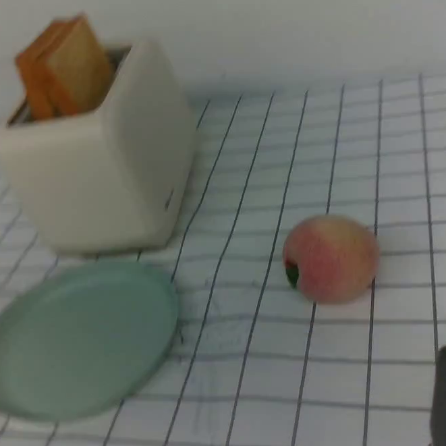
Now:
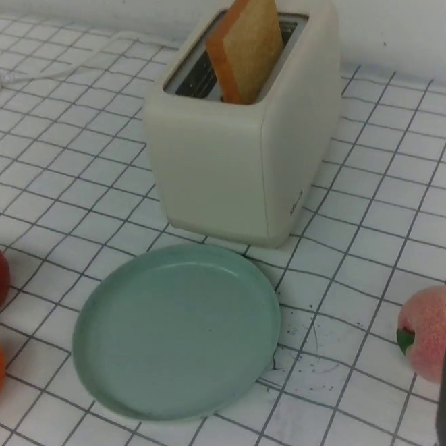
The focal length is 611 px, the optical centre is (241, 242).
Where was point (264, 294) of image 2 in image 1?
[159, 285]
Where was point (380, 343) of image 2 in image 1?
[277, 293]
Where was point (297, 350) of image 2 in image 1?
[201, 322]
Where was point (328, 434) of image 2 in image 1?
[243, 377]
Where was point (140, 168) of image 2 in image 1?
[19, 228]
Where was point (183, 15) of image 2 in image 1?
hidden
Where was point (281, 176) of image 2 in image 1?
[144, 167]
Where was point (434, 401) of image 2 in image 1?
[335, 320]
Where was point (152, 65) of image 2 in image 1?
hidden
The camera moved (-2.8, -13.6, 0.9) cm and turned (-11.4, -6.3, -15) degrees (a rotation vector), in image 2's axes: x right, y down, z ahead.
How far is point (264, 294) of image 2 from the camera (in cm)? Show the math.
In image 1: (159, 285)
Lens distortion: small
With the camera's turn undone = (159, 285) rotated by (11.4, 6.3, 15) degrees = (233, 150)
Parallax in y = 150 - 294 = -144 px
Pixels from centre = 150 - 242 = -92 px
Depth = (focal length * move down - pixels from centre * move ahead) / parallax = (611 * (-13.6) - (-92) * 0.9) / (-144) = (-8309.6 - (-82.8)) / (-144) = -8226.8 / (-144) = 57.1 cm
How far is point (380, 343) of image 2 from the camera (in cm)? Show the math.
In image 1: (277, 293)
Lens distortion: small
With the camera's turn undone = (277, 293) rotated by (11.4, 6.3, 15) degrees = (346, 189)
Parallax in y = 189 - 343 = -154 px
Pixels from centre = 189 - 242 = -53 px
Depth = (focal length * move down - pixels from centre * move ahead) / parallax = (611 * (-13.6) - (-53) * 0.9) / (-154) = (-8309.6 - (-47.7)) / (-154) = -8261.9 / (-154) = 53.6 cm
